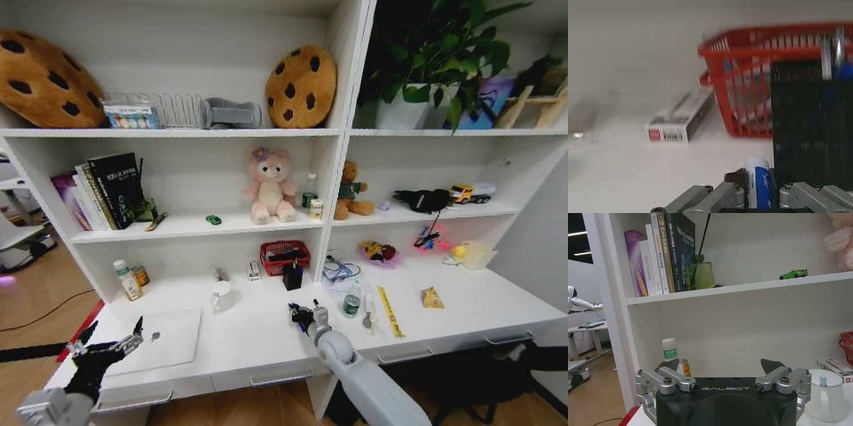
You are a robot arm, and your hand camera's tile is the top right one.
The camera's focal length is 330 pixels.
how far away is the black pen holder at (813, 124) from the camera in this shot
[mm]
270 millimetres
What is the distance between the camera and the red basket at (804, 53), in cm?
32.4 centimetres
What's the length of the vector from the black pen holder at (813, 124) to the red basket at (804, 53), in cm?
8.7 centimetres
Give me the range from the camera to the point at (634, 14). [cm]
58.4 centimetres
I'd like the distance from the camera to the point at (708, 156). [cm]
38.6 centimetres
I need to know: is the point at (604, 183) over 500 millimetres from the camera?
no
